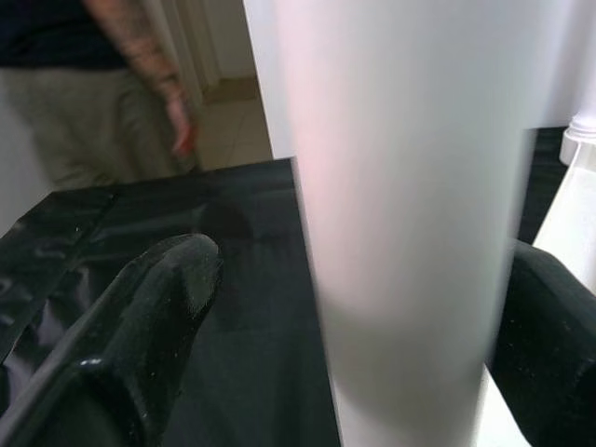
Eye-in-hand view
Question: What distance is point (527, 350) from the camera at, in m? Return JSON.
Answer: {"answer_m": 0.07}

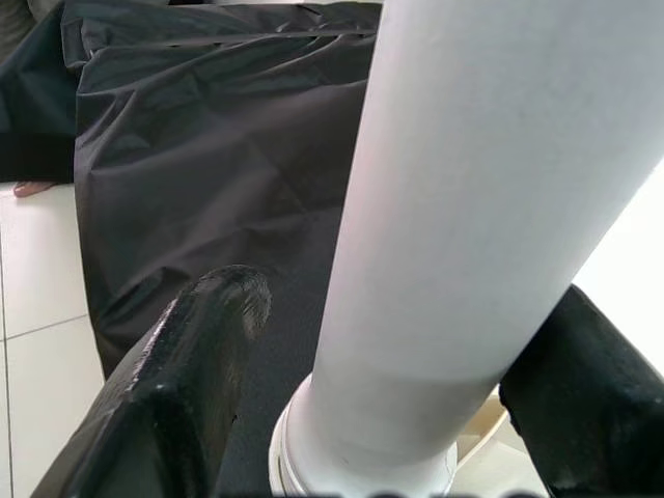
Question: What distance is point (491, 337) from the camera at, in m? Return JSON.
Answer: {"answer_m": 0.06}

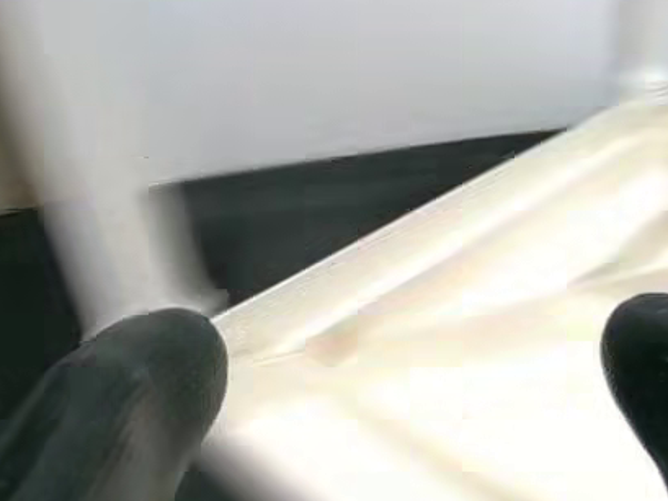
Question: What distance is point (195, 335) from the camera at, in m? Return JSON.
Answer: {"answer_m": 0.09}

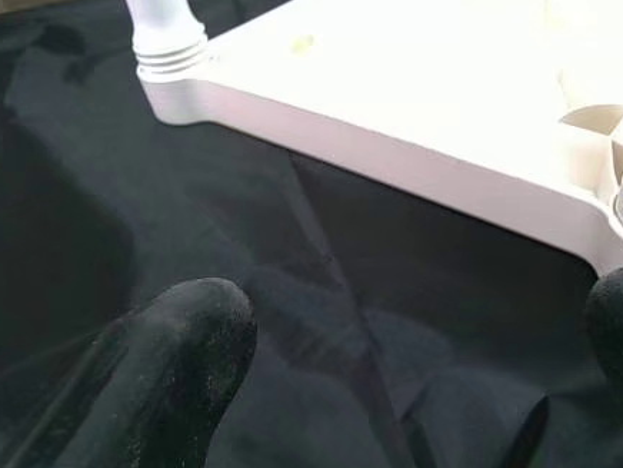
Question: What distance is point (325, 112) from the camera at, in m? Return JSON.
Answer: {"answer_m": 0.28}

